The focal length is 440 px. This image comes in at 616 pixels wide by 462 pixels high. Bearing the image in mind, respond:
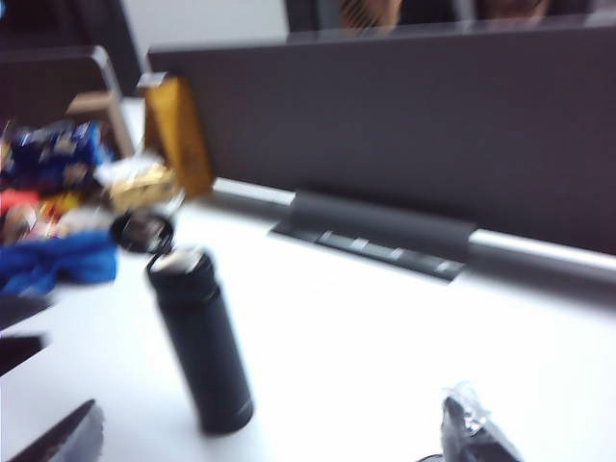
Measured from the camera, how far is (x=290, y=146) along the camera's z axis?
87.8 cm

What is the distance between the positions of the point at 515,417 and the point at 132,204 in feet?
2.658

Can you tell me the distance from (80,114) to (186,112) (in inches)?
10.23

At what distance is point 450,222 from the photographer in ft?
2.311

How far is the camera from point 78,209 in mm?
981

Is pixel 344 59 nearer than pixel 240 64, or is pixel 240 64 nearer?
pixel 344 59

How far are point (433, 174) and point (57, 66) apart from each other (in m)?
0.936

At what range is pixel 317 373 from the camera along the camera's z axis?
52.2 centimetres

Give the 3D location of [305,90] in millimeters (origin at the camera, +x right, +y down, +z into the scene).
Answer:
(-14, -249, 787)

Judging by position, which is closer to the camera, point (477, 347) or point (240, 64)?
point (477, 347)

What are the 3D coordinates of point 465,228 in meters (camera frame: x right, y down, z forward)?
(0.240, -0.002, 0.692)

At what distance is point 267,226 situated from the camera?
87.8 centimetres

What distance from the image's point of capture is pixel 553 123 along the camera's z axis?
0.573 meters

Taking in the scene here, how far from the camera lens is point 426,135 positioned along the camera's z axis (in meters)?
0.688

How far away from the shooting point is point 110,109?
3.338ft

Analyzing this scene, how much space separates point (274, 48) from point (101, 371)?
1.919 ft

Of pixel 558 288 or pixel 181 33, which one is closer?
pixel 558 288
